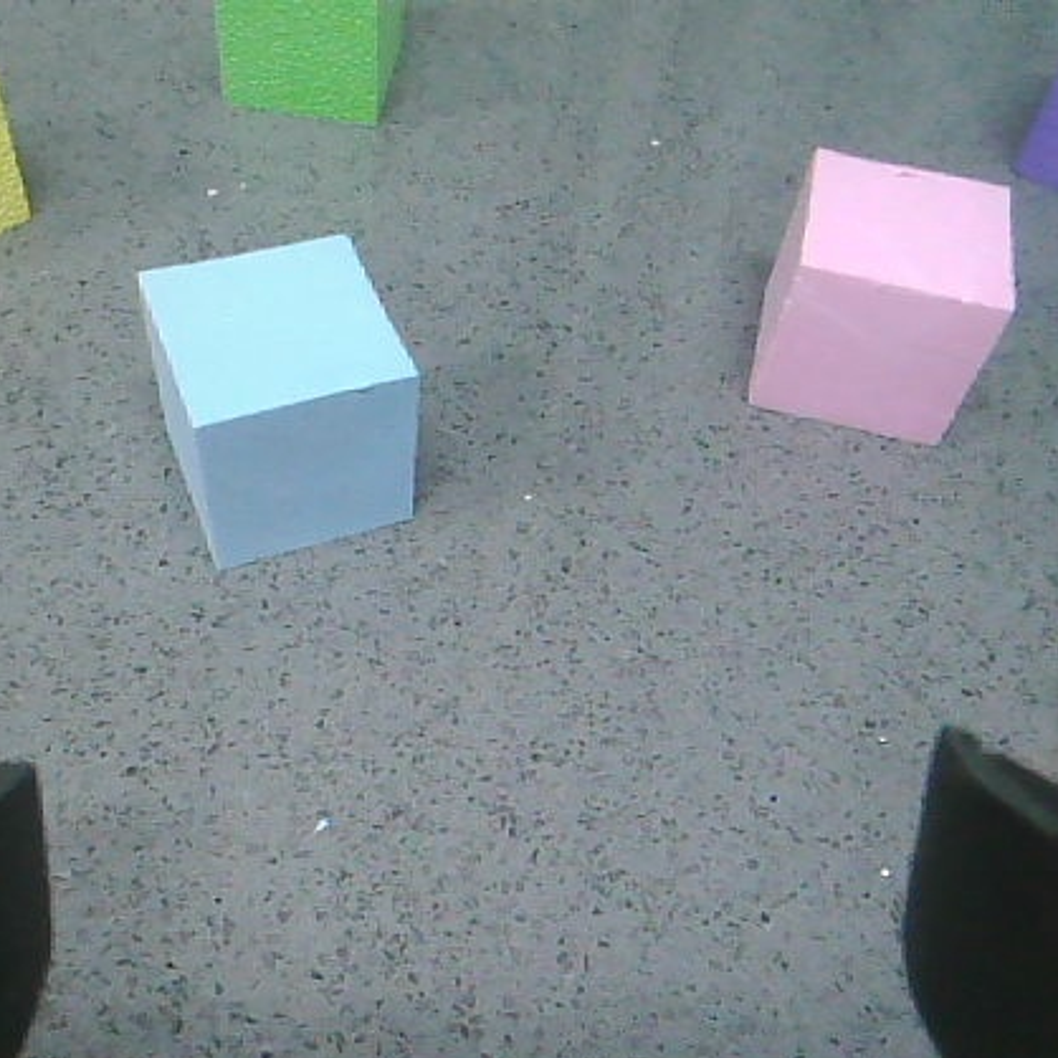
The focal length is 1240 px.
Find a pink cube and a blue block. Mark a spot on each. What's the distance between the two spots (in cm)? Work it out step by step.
Pink cube: pixel (889, 302), depth ≈ 36.5 cm
Blue block: pixel (287, 373), depth ≈ 31.8 cm
Difference in the image plane ≈ 17.2 cm
Depth difference = 36.5 − 31.8 = 4.7 cm
Distance = √(difference in the image plane² + depth difference²) = √(17.2² + 4.7²) = 17.8 cm
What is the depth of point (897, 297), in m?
0.363
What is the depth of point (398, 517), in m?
0.367
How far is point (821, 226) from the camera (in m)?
0.374
